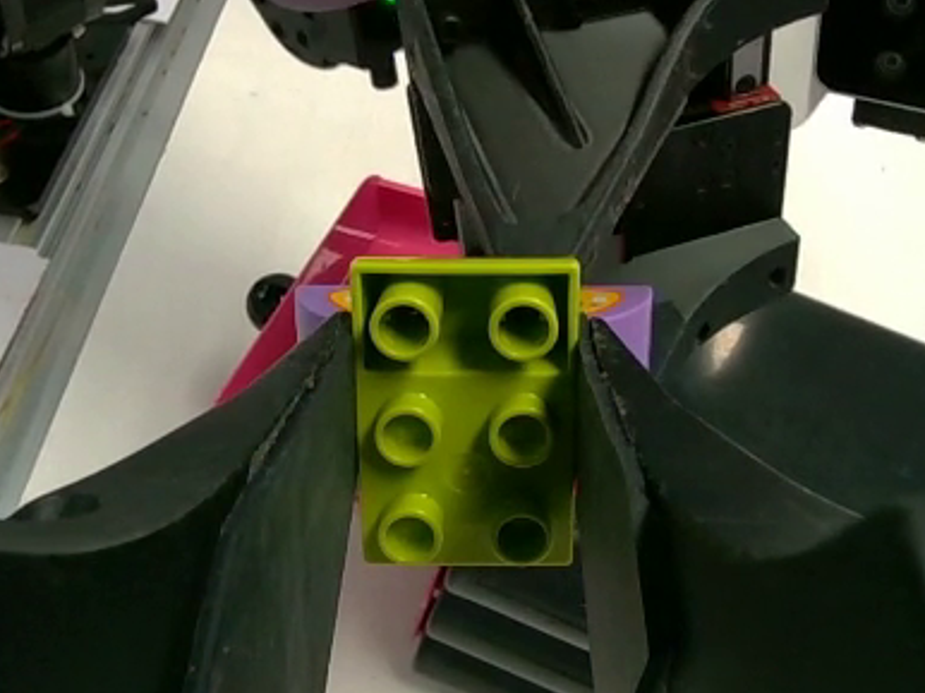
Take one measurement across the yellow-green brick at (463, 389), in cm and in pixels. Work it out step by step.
Real size ≈ 4.6 cm
Edges: (463, 260), (463, 567)
Size in pixels = 567 − 260 = 307 px
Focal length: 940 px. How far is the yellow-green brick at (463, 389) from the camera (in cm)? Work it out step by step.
Distance from the camera = focal length × real size ÷ size in pixels = 940 × 4.6 ÷ 307 = 14.1 cm
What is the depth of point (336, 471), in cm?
11.6
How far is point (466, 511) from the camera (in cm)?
13.6
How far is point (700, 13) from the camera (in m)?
0.199
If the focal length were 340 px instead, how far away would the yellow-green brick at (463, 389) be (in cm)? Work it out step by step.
Distance from the camera = focal length × real size ÷ size in pixels = 340 × 4.6 ÷ 307 = 5.1 cm
